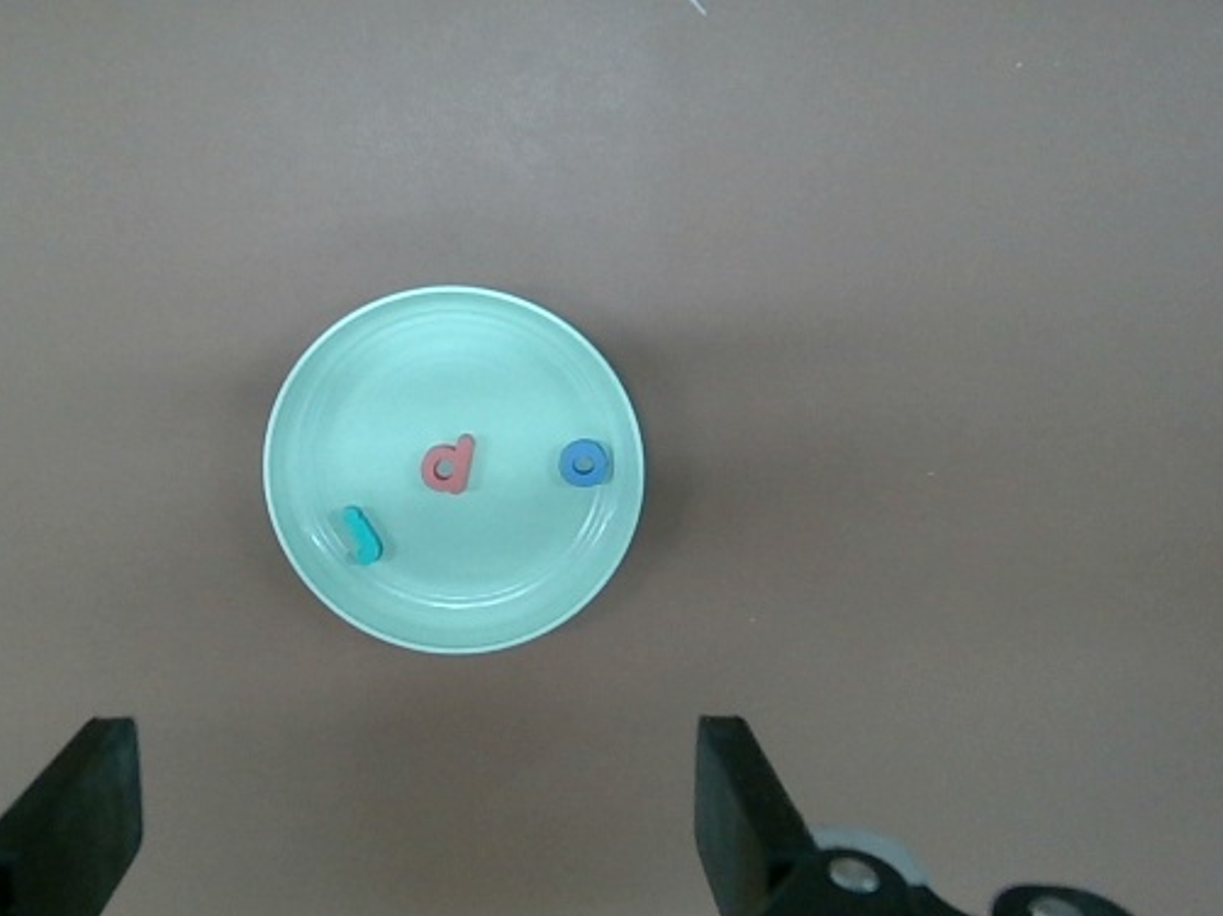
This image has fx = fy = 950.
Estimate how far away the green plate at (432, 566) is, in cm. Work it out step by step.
Physical size ≈ 19.8 cm
Opposite edges: (264, 470), (644, 470)
Apparent size = 644 − 264 = 380 px
Distance = focal length × physical size / apparent size = 950 × 19.8 / 380 = 49.5 cm
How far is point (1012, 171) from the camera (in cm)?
47.8
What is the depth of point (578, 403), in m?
0.497
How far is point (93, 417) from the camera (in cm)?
51.8
